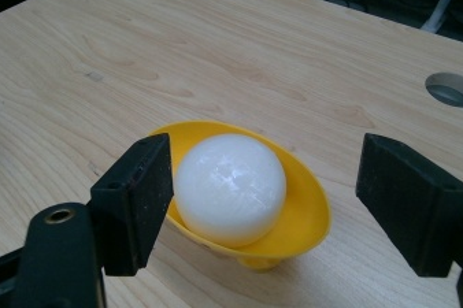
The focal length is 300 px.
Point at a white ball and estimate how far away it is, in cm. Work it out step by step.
Location: (229, 180)
Endpoints: (178, 168), (280, 209)
Span in the image = sqrt((280 - 178)^2 + (209 - 168)^2) = 110 px
Actual span: about 6.2 cm
Distance = focal length * actual span / span in the image = 300 * 6.2 / 110 = 16.9 cm
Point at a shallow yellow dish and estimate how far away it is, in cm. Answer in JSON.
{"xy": [300, 229], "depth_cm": 17.4}
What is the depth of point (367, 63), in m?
0.32
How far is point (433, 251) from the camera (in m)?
0.07
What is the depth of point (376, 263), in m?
0.20
